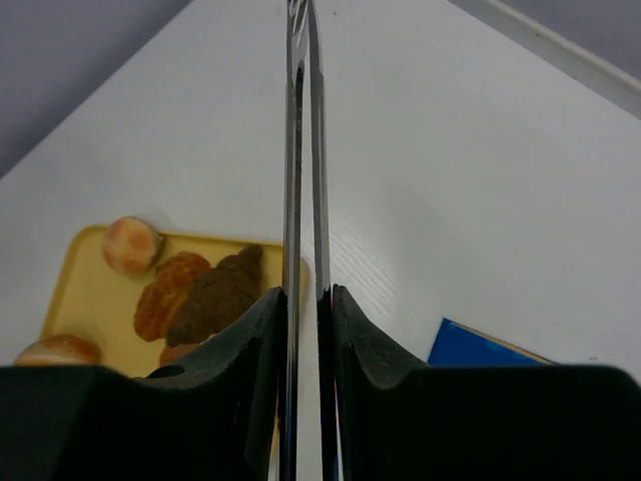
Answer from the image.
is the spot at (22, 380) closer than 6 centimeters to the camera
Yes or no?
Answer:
Yes
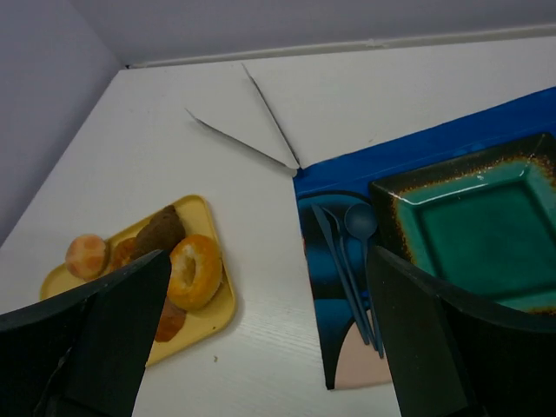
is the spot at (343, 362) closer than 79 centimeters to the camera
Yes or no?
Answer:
Yes
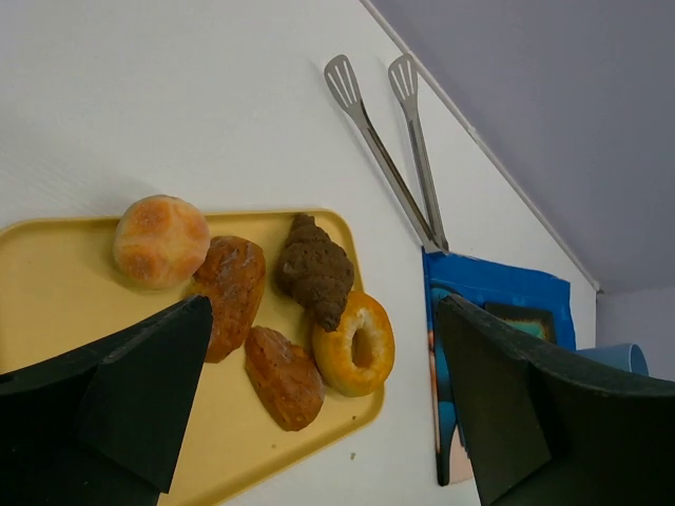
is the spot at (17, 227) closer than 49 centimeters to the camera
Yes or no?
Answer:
Yes
